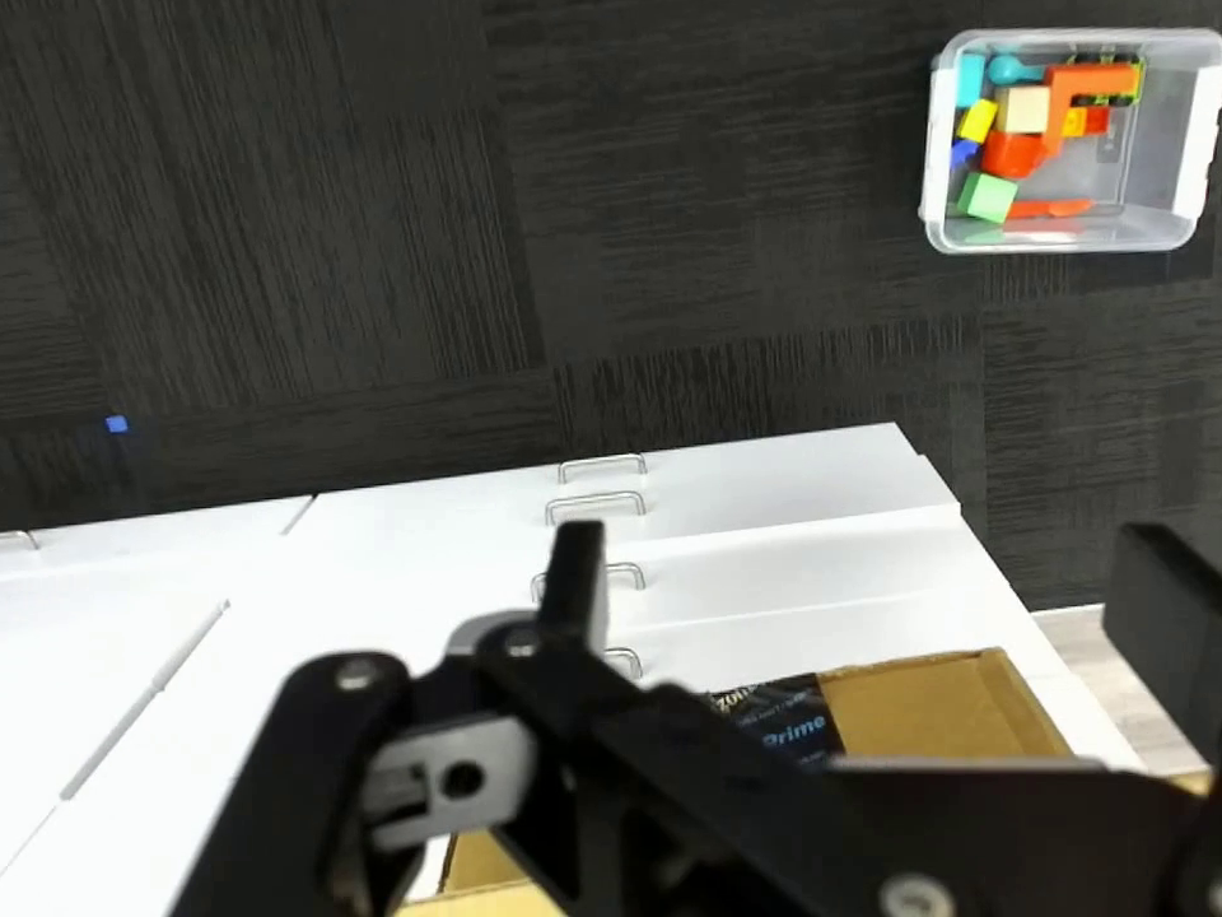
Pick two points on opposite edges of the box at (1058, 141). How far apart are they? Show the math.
Physical span ~ 34.1 cm
Edge pixels: (927, 141), (1214, 141)
Span in pixels = 1214 - 927 = 287 px
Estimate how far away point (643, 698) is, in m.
0.098
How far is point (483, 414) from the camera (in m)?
1.341
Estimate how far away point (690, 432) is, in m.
1.367
